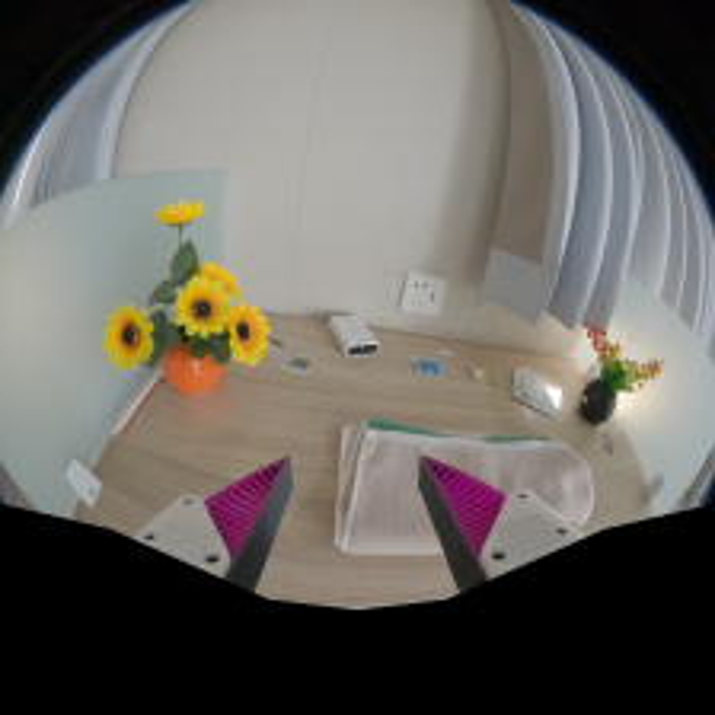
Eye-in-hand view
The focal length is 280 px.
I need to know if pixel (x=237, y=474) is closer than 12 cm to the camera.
No

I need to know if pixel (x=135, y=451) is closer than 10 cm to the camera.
No

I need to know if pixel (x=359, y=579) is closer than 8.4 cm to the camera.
No

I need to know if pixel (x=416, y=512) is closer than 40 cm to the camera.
Yes

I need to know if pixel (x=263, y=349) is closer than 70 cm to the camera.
Yes

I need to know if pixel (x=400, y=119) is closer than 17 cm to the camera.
No

